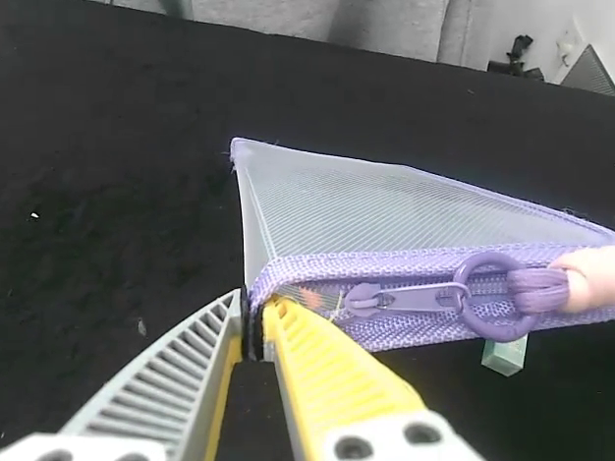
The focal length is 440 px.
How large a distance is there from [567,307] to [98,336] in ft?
0.707

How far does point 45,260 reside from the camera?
10.12 inches

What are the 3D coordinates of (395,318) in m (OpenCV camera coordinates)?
(0.030, 0.030, 0.150)

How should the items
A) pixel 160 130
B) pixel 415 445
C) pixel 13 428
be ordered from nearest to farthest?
1. pixel 415 445
2. pixel 13 428
3. pixel 160 130

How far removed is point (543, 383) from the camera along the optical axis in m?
0.255

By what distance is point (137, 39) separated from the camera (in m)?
0.392

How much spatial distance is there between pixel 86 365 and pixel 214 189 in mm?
131

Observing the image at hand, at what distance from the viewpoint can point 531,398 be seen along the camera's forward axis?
0.818ft

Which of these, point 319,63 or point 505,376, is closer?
point 505,376

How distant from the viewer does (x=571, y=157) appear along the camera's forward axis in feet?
1.189

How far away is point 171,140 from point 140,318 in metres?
0.141

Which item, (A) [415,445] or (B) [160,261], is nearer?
(A) [415,445]

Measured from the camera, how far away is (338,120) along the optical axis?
35.0 cm

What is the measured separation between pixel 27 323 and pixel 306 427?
8.18 inches

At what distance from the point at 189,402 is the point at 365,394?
0.036m

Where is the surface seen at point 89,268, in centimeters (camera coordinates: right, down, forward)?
(-12.5, 2.2, 25.7)

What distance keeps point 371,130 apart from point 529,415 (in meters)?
0.218

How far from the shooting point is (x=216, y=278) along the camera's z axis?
0.260m

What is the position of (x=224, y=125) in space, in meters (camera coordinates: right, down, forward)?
(-0.063, -0.080, 0.337)

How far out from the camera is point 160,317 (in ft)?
0.794

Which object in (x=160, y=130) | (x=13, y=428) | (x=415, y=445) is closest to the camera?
(x=415, y=445)

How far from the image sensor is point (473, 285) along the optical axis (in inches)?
6.06

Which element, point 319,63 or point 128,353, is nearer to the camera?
point 128,353
